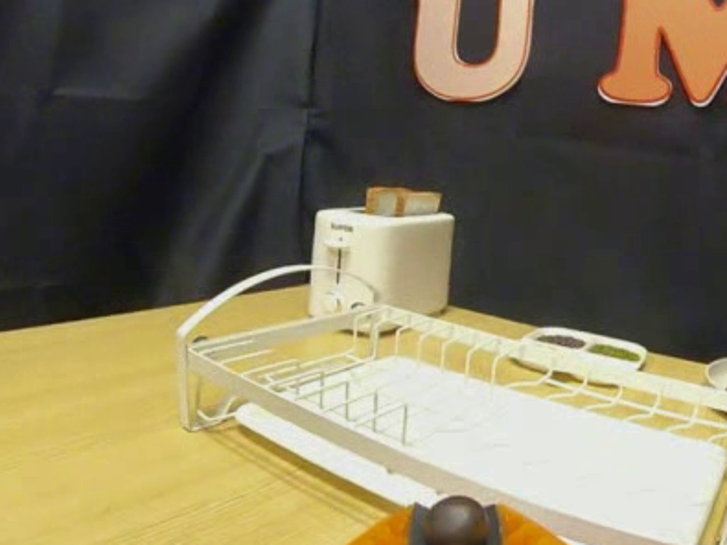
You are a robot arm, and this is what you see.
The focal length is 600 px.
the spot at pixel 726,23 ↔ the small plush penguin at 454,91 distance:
Not found.
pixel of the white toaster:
380,258
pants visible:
No.
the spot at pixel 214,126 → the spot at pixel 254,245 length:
10.7 in.
